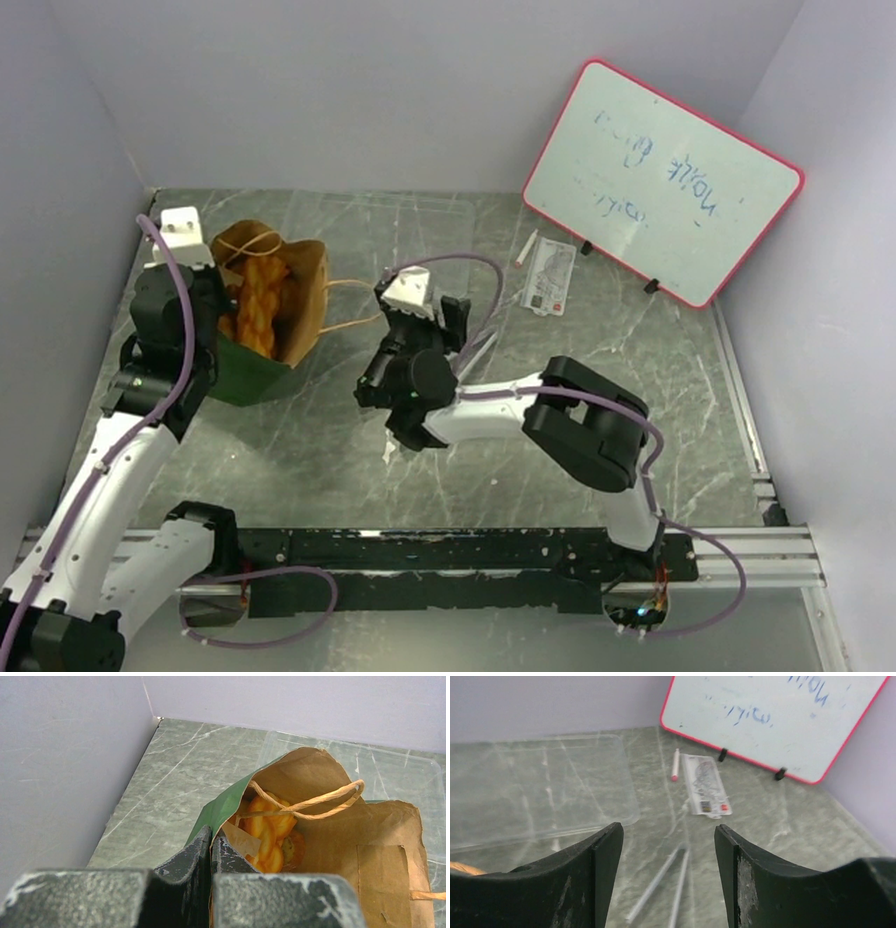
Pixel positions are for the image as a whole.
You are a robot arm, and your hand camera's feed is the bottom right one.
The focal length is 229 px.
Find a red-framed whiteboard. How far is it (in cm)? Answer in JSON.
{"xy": [766, 713], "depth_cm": 50.3}
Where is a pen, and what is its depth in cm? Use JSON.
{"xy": [675, 764], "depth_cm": 51.3}
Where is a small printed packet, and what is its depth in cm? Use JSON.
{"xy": [706, 786], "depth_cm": 49.4}
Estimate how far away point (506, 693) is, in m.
0.425
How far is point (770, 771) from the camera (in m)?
0.576
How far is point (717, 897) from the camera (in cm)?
34.9
